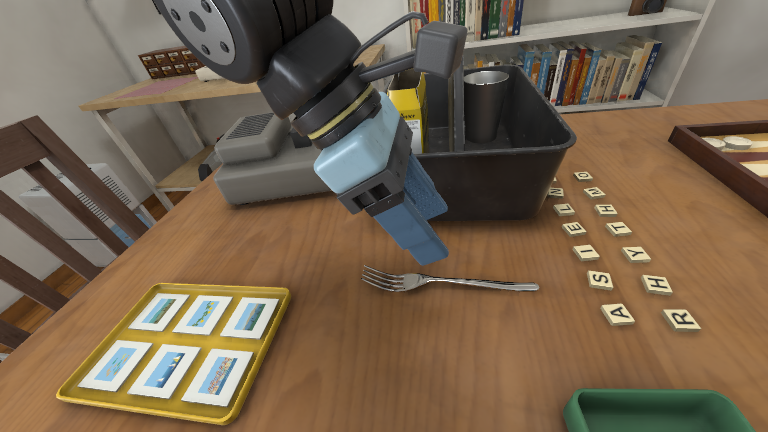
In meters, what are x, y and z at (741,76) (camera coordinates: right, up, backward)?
(1.838, 0.717, -1.509)

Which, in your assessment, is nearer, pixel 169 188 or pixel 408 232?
pixel 408 232

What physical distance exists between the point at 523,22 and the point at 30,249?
2751mm

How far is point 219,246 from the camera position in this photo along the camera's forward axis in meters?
0.453

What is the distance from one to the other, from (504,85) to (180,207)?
63.9 cm

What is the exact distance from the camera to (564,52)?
4.409 ft

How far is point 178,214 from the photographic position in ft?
1.780

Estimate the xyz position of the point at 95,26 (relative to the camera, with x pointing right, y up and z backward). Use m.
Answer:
(-1.755, 1.153, -1.784)

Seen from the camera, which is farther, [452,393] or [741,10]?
[741,10]

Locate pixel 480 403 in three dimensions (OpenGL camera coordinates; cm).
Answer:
(8.0, -15.6, -24.5)

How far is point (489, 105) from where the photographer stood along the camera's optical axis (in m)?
0.529

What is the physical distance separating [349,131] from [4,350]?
2.107m

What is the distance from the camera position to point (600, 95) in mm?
1434

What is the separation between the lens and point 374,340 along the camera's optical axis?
0.985 feet

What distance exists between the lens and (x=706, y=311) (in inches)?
10.89

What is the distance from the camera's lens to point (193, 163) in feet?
6.565

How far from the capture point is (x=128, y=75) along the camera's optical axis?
1968mm

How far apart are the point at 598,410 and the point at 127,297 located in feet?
1.774

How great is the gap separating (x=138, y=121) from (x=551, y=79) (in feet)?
8.466

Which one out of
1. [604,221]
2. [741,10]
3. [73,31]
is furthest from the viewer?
[73,31]

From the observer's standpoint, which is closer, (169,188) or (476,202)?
(476,202)

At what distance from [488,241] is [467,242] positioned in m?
0.027

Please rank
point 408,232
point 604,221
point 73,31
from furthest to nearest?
point 73,31
point 604,221
point 408,232
